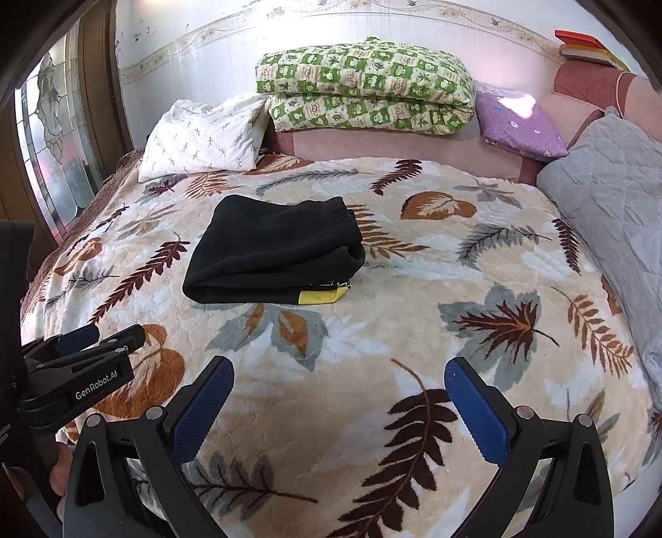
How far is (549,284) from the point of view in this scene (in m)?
0.27

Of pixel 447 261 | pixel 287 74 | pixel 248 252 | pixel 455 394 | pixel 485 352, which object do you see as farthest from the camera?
pixel 287 74

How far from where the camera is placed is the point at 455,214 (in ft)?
1.29

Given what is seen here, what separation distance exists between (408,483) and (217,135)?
710mm

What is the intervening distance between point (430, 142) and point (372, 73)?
23.5cm

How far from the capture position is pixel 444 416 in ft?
0.55

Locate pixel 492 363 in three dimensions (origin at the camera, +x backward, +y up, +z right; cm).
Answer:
(-19.8, -7.4, 14.5)

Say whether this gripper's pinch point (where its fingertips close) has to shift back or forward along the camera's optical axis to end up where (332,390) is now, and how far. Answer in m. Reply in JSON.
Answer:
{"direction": "forward", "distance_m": 0.063}

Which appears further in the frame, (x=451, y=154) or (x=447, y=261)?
(x=451, y=154)

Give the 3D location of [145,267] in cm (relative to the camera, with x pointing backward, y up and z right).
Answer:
(-30.1, 2.6, -28.7)

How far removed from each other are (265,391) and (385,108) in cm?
56.6

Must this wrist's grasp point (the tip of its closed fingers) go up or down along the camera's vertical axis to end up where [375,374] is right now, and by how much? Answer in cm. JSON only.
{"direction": "down", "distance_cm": 3.9}

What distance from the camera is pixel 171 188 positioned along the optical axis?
52.0cm

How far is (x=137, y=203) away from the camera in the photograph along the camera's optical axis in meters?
0.49

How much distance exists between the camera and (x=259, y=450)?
15.4cm

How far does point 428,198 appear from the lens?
1.414 ft

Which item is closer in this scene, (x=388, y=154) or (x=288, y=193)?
(x=288, y=193)

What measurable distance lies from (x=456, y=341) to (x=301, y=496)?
192mm

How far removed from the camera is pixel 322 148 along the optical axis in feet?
1.91

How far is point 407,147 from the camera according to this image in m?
0.55

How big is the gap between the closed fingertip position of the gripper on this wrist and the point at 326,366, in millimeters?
87

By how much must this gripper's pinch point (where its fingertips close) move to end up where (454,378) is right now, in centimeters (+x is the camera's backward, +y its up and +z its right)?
(3.2, -0.5, 5.0)

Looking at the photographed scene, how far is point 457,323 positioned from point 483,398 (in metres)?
0.18

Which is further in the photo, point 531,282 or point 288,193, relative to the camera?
point 288,193

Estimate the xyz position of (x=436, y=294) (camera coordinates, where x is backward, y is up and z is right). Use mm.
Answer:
(-267, -12, 110)

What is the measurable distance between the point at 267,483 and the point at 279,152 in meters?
0.69

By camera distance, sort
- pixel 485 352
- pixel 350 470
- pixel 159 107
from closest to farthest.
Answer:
1. pixel 350 470
2. pixel 485 352
3. pixel 159 107
